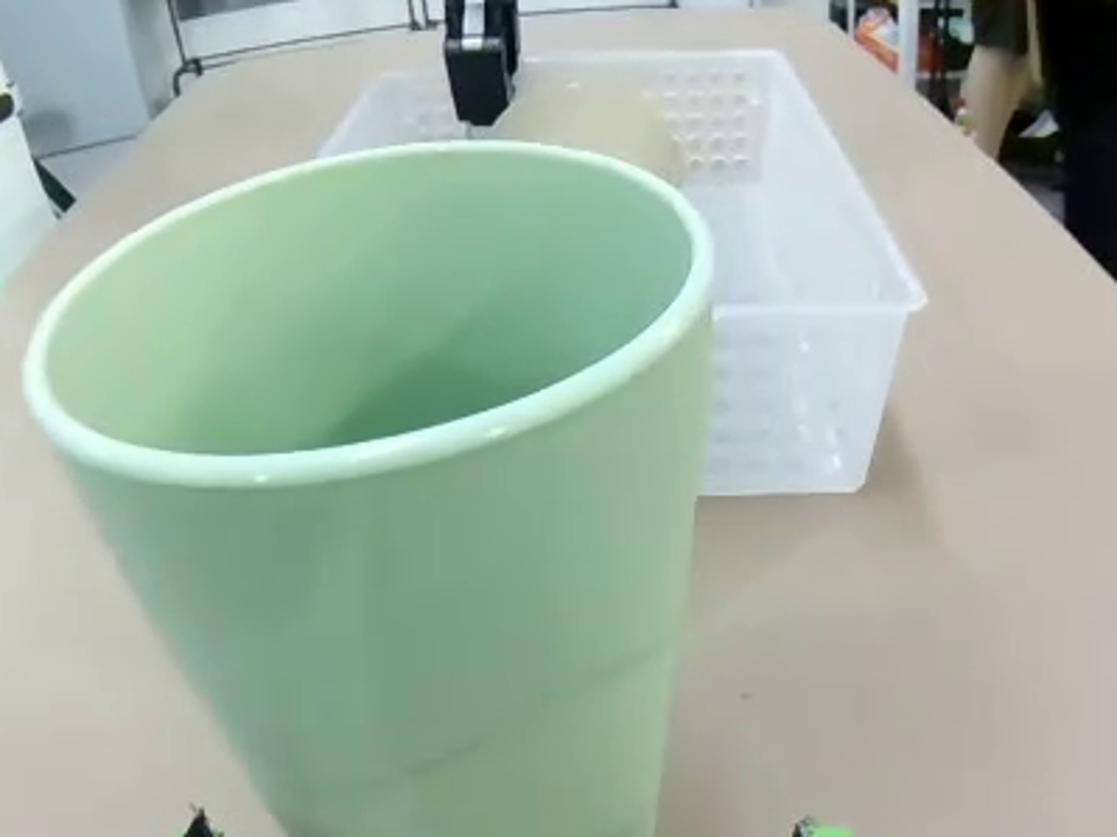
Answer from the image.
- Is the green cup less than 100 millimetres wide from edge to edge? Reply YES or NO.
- YES
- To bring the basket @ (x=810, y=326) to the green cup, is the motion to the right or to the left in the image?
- Left
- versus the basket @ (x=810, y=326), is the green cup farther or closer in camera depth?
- Closer
